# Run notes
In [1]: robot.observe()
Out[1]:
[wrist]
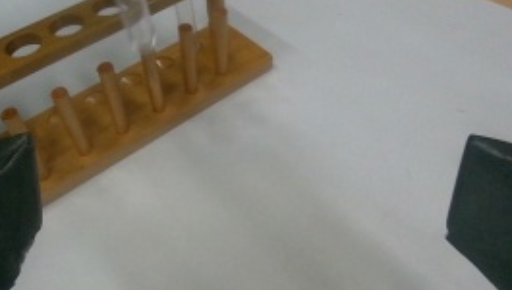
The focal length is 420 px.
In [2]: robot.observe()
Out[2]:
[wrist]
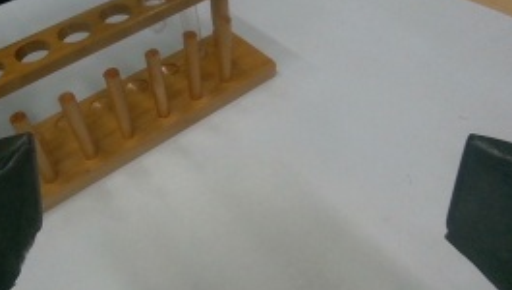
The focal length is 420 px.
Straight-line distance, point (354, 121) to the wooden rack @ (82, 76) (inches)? 9.1
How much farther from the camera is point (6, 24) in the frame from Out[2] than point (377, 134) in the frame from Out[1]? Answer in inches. 3.8
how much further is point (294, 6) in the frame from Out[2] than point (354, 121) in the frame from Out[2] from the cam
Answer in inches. 3.9
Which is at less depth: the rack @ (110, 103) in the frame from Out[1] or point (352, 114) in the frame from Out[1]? rack @ (110, 103) in the frame from Out[1]
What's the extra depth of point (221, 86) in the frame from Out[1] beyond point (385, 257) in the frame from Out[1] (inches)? 2.5
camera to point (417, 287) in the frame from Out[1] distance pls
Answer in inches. 9.6
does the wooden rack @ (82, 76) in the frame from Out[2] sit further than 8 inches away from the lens Yes.
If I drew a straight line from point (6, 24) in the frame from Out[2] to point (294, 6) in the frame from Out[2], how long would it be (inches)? 11.8
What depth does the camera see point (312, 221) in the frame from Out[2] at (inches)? 10.6
